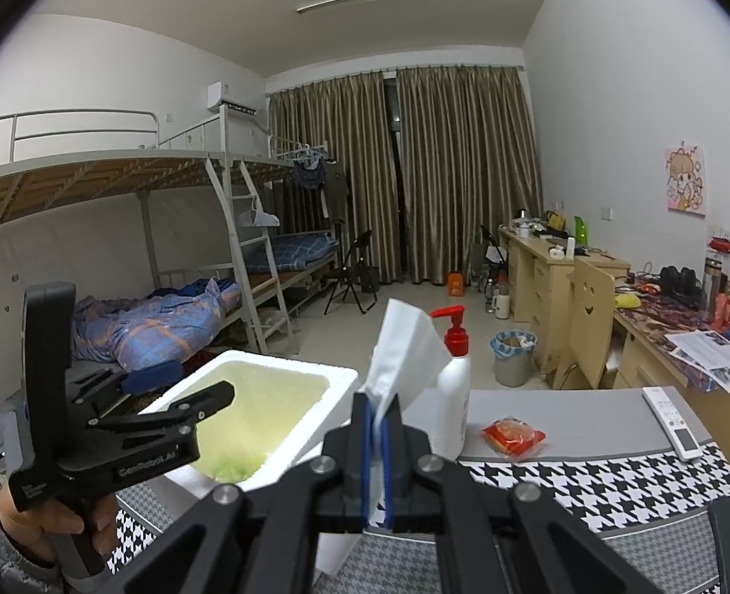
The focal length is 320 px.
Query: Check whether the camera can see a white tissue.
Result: Yes
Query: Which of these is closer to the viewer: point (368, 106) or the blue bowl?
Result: Can't see any blue bowl
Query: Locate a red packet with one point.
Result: (513, 436)
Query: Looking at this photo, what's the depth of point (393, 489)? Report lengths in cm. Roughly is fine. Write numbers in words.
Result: Seven centimetres
